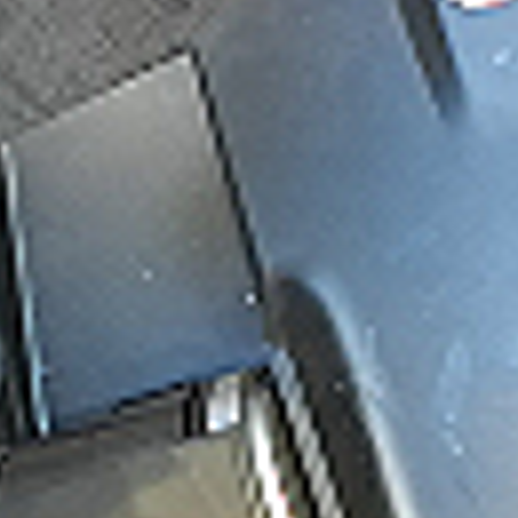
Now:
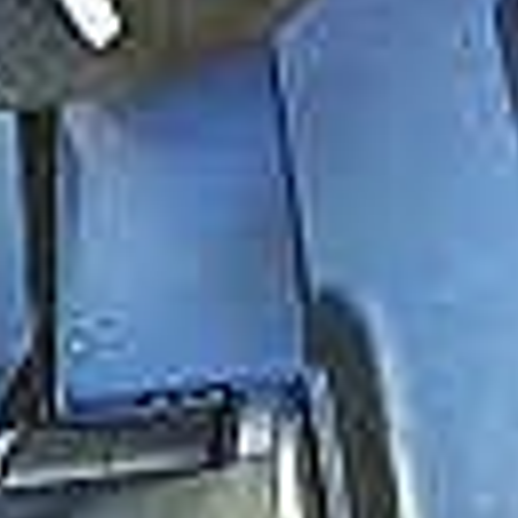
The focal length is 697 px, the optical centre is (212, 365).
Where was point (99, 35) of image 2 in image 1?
out of view
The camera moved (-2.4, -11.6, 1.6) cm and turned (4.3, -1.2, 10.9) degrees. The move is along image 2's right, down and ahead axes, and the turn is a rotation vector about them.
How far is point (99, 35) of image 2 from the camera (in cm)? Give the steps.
In image 1: out of view, so can't triangulate
Depth ≈ 74.9 cm
